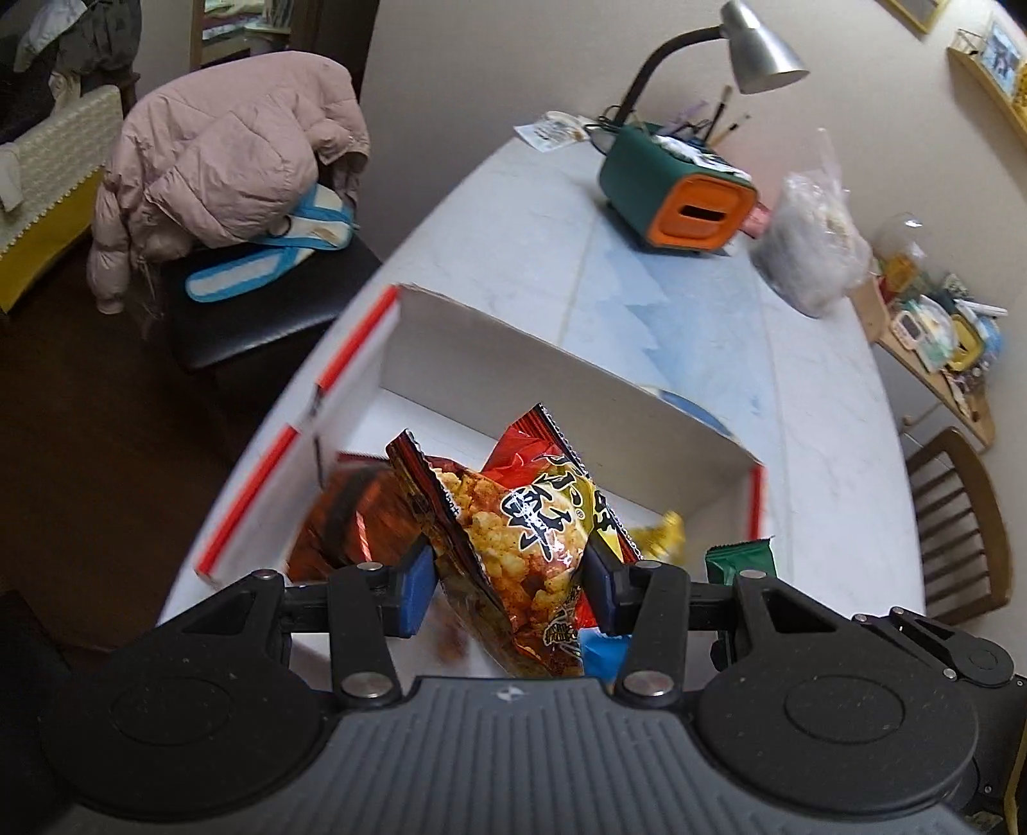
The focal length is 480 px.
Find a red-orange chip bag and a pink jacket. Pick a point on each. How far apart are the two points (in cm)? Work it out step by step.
Red-orange chip bag: at (508, 528), depth ≈ 13.3 cm
Pink jacket: at (223, 149), depth ≈ 60.8 cm
Gap across the image ≈ 69.7 cm
Depth gap = 60.8 − 13.3 = 47.5 cm
Straight-line distance = √(gap across the image² + depth gap²) = √(69.7² + 47.5²) = 84.3 cm
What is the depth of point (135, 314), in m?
0.875
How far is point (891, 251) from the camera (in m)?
0.758
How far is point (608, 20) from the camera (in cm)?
70.8
